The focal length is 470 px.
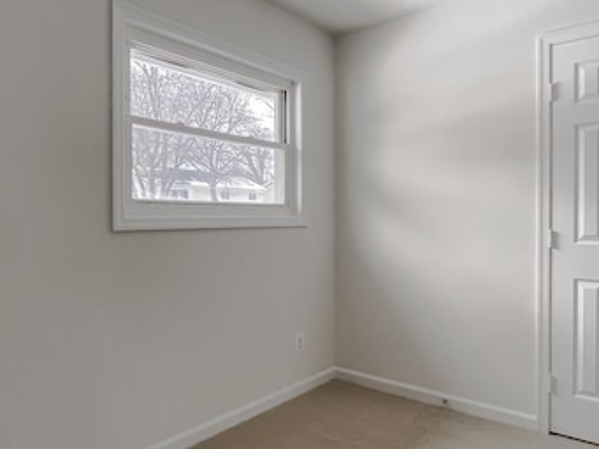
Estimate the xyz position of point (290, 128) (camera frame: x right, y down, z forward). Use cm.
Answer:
(-5, -65, 315)

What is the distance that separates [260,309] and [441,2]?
7.22 feet

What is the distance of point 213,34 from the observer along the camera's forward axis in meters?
2.55

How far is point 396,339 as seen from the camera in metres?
3.14

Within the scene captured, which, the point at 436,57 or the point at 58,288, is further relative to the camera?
the point at 436,57

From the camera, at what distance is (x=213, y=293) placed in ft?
8.56

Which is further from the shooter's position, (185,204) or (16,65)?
(185,204)

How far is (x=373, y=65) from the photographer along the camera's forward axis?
3188mm

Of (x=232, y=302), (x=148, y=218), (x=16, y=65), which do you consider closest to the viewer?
(x=16, y=65)

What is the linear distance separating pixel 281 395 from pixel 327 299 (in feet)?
2.40

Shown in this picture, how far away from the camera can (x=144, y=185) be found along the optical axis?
2.37m

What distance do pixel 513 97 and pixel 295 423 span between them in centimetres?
225

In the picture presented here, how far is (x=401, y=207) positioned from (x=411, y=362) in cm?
102

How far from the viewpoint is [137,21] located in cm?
223

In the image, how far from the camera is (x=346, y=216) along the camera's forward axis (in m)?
3.39

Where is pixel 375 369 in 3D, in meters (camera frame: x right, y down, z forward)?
(0.54, 1.00, 3.26)

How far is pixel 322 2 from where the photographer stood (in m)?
2.87

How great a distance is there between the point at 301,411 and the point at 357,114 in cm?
200

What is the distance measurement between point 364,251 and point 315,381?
97cm

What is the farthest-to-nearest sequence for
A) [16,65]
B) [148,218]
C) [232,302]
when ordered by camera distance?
[232,302] > [148,218] > [16,65]

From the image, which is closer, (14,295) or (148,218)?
(14,295)

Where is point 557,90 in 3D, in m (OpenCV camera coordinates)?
(1.40, -0.73, 2.41)

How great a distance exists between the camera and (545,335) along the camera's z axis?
8.20 ft
